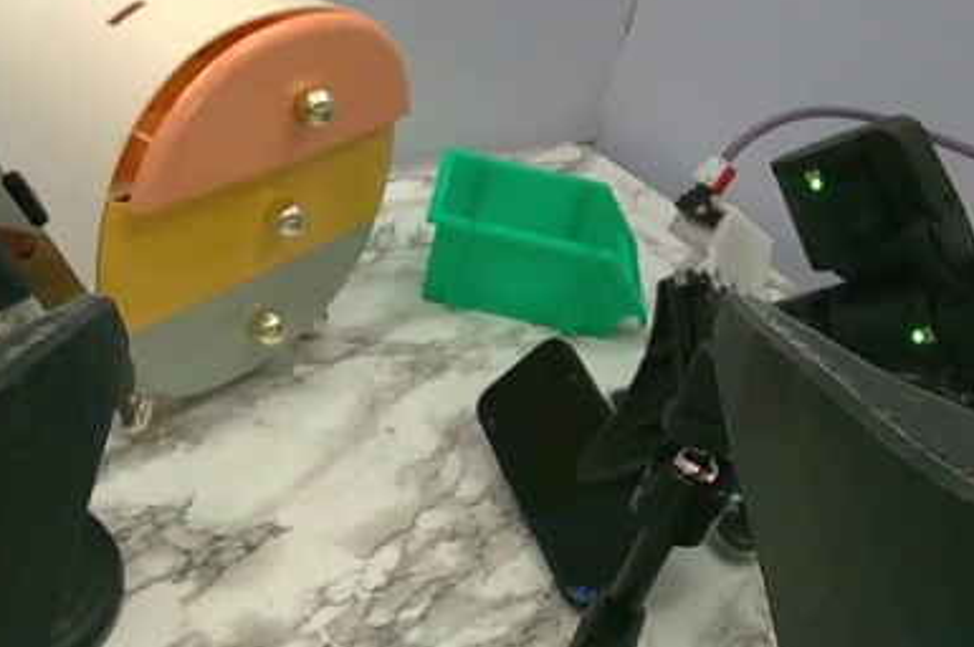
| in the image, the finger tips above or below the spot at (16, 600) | above |
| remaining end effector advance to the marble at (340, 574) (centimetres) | 10.1 |
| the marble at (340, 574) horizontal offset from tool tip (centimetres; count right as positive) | -5.9 |
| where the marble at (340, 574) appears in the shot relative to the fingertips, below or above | below |
